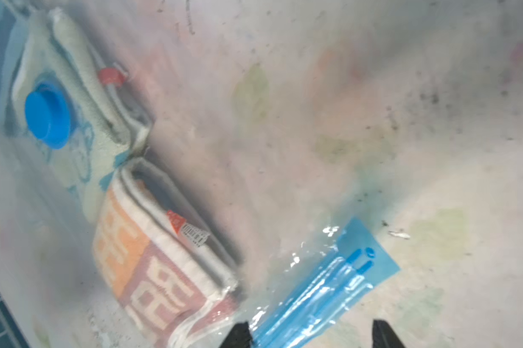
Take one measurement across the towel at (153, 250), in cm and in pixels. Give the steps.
Physical size: about 14.9 cm
Edges: (108, 189), (213, 332)
Size in pixels = sqrt((213 - 108)^2 + (332 - 189)^2) = 177 px
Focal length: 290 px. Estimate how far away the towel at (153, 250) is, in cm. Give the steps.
Depth = focal length * physical size / size in pixels = 290 * 14.9 / 177 = 24.4 cm
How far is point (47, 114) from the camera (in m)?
0.231
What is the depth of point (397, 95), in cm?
15.0
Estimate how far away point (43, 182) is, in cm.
37.2
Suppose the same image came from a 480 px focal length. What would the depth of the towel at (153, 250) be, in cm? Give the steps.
Depth = focal length * physical size / size in pixels = 480 * 14.9 / 177 = 40.4 cm
